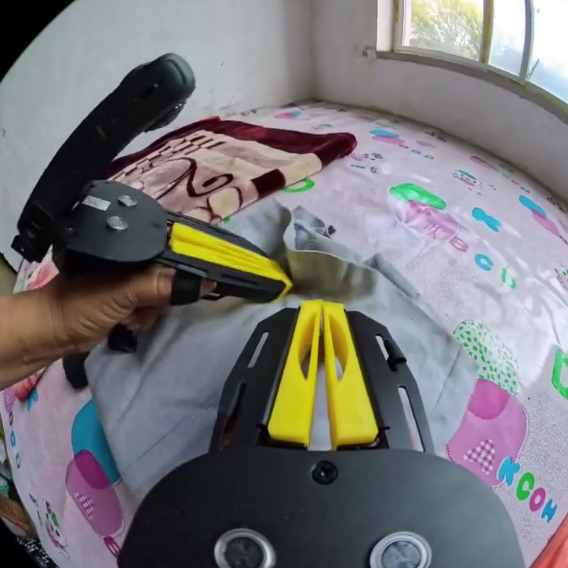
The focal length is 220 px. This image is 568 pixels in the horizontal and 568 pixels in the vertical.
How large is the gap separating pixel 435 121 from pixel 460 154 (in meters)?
0.523

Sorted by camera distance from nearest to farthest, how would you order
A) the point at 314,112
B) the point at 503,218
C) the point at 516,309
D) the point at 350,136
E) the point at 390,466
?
the point at 390,466 < the point at 516,309 < the point at 503,218 < the point at 350,136 < the point at 314,112

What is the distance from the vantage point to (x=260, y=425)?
60mm

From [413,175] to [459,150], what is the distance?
0.620 meters

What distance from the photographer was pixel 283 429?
58mm

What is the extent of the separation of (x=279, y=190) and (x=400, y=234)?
32.7 centimetres

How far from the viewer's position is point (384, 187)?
529mm

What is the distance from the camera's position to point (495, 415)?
0.576 feet

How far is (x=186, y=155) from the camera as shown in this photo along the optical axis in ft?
2.657

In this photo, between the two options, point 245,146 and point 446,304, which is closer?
point 446,304

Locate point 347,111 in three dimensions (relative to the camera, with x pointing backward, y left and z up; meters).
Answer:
(-1.268, -0.398, 1.257)

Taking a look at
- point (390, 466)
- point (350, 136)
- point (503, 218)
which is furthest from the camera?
point (350, 136)

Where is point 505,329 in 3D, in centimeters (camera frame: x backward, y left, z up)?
(-24.5, -37.7, -7.3)

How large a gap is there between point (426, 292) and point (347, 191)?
336 millimetres

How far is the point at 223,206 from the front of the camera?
486mm

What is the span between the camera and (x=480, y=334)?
0.253 meters

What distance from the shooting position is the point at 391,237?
0.405 meters

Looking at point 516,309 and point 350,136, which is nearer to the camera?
point 516,309

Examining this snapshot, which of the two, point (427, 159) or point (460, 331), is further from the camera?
point (427, 159)

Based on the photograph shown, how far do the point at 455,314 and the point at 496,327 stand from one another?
8.8 centimetres

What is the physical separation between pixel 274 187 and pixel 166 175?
0.463 metres

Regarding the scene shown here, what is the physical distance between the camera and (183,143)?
968 mm

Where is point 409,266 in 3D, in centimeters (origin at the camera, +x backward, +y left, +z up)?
(-35.5, -22.6, 3.5)
